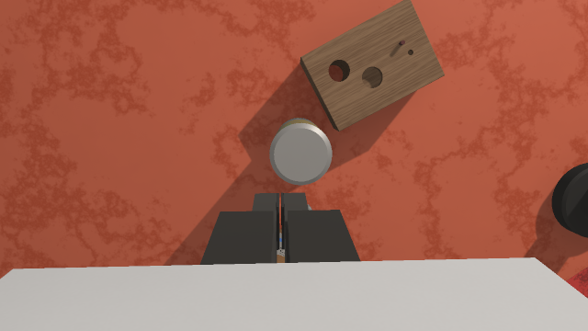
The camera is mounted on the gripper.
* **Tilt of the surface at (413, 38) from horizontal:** 0°
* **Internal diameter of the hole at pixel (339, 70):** 0.9 in
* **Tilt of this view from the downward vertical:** 9°
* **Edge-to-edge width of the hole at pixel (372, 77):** 0.8 in
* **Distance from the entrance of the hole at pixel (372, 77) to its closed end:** 0.3 in
